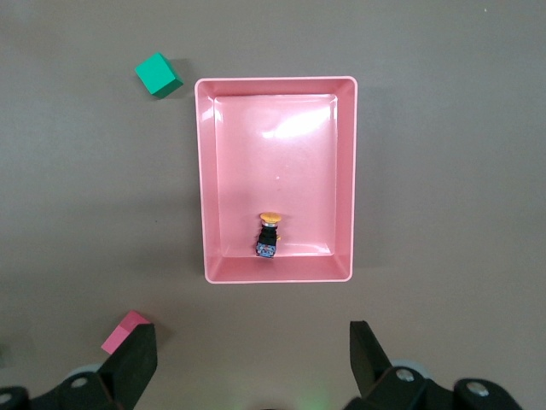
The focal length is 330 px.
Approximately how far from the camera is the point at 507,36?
0.560 m

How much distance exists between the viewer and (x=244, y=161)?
0.603m

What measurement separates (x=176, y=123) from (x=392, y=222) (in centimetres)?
43.9

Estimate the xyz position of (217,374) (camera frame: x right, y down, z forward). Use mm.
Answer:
(-122, 353, 689)

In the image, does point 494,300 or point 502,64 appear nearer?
point 502,64

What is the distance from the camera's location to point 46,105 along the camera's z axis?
22.97 inches

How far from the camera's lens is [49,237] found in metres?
0.631

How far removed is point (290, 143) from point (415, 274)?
0.353 meters

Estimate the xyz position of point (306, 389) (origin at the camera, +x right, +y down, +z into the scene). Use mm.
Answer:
(67, 389, 696)

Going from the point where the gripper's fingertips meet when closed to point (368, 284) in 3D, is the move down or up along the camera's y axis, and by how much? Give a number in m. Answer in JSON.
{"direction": "down", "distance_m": 0.095}

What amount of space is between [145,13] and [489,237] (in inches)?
29.34

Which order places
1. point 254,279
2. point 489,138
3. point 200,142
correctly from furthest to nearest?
point 489,138 > point 254,279 > point 200,142

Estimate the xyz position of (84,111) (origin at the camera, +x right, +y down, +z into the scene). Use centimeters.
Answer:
(-34.2, -17.0, 58.6)

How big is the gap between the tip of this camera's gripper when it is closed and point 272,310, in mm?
519

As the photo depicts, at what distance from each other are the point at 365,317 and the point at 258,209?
30.7 cm

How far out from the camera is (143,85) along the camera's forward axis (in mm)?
577

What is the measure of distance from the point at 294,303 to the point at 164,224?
0.298 meters

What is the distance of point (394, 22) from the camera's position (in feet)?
1.826

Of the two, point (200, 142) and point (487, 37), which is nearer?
point (200, 142)

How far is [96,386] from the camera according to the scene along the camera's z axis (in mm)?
101

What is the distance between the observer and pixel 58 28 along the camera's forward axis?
0.558 meters

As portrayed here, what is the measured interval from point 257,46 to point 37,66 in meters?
0.385

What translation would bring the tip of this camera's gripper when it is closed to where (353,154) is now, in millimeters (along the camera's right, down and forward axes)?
(132, -140, 345)

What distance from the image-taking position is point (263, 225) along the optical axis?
605mm

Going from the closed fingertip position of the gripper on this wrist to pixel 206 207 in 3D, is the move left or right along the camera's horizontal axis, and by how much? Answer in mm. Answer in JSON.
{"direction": "left", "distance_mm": 103}

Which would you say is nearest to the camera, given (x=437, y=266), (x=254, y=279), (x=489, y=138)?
(x=254, y=279)

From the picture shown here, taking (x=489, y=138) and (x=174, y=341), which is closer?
(x=489, y=138)
